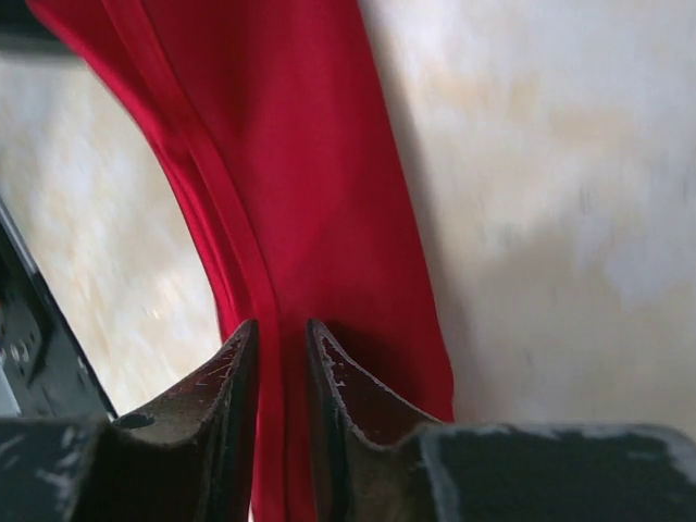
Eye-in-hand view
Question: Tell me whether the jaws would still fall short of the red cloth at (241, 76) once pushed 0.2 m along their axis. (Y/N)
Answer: N

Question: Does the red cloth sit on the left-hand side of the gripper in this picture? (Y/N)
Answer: Y

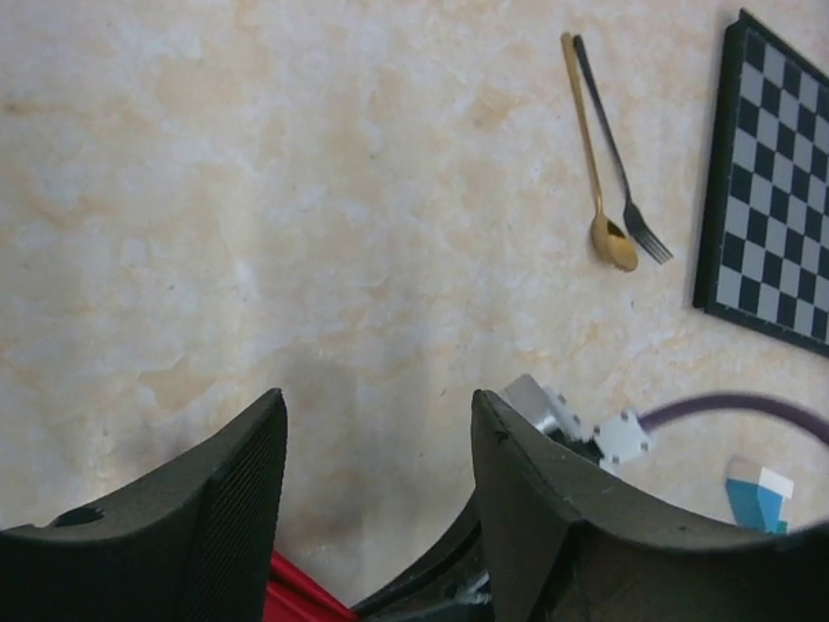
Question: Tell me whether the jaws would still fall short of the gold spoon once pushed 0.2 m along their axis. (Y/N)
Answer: Y

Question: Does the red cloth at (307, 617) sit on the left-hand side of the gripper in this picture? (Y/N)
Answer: Y

